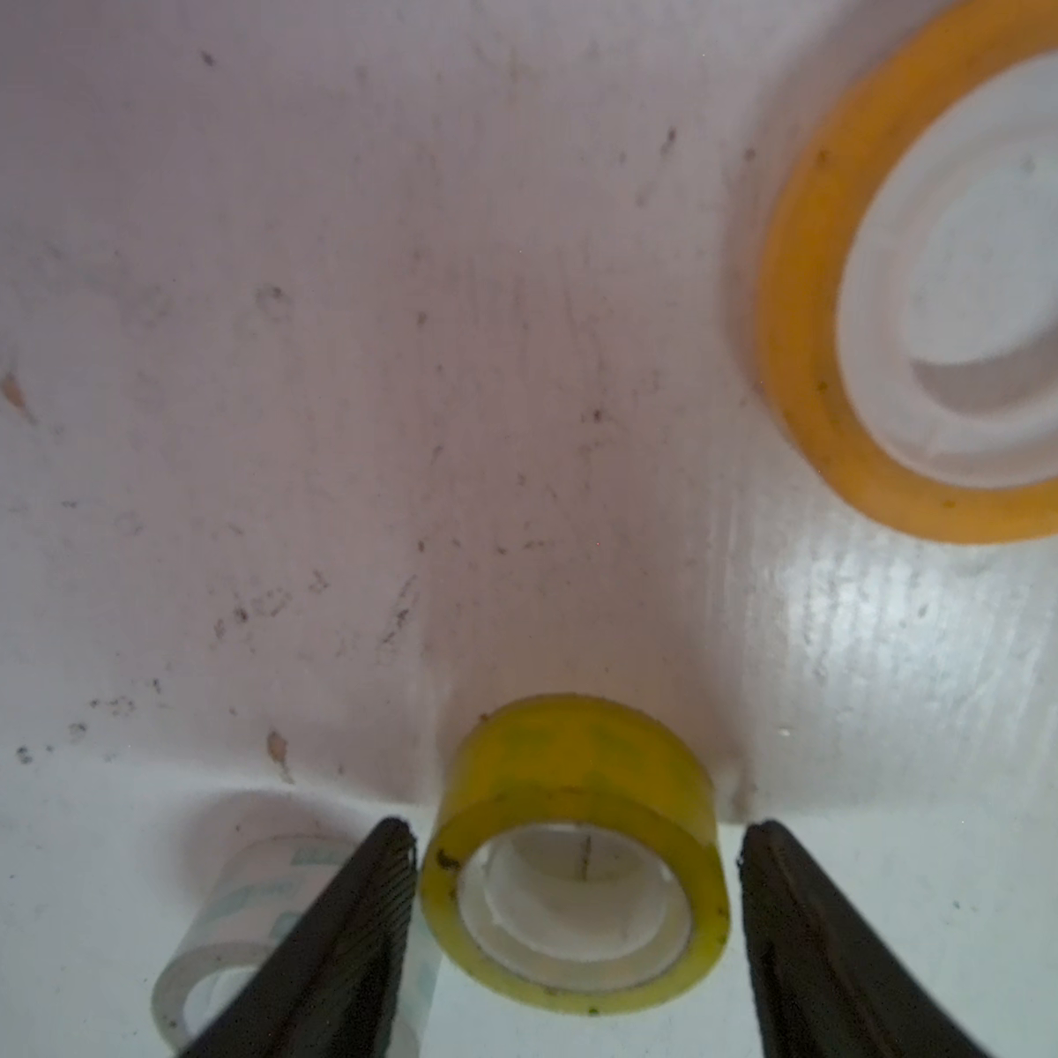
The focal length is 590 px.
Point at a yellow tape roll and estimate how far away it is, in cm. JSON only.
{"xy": [574, 897], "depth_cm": 10.4}
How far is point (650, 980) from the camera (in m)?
0.092
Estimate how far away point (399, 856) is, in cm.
9.0
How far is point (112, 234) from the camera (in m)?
0.071
